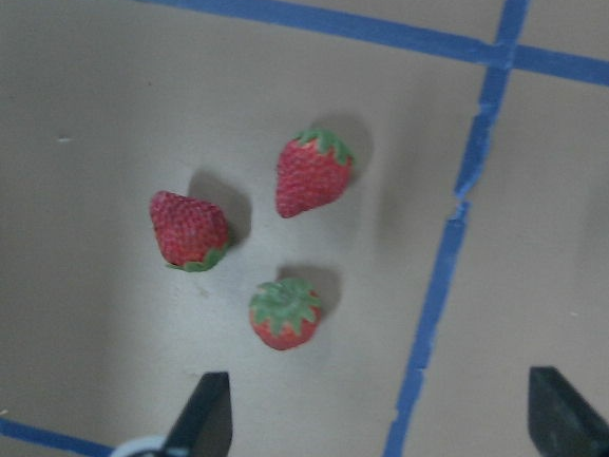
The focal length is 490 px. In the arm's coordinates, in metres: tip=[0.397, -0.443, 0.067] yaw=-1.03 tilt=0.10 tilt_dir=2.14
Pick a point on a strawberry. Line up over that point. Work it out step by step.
Strawberry: pixel (315, 162)
Going straight down, the gripper lands at: (381, 311)
Offset right in the image ≈ -0.024 m
Offset up in the image ≈ 0.071 m
Image right, in the arm's axes = (cos(yaw), sin(yaw)) = (cos(-1.03), sin(-1.03)) = (0.515, -0.857)
Image up, in the arm's axes = (-sin(yaw), cos(yaw)) = (0.857, 0.515)
Move = offset right × image right + offset up × image up = -0.024 × (0.515, -0.857) + 0.071 × (0.857, 0.515) = (0.048, 0.057) m
Goal = tip + move = (0.397, -0.443) + (0.048, 0.057) = (0.445, -0.386) m
Distance to move = √(0.048² + 0.057²) = 0.075 m
Lined up before the move (within 0.02 m)? 0.075 ≥ 0.02, so no
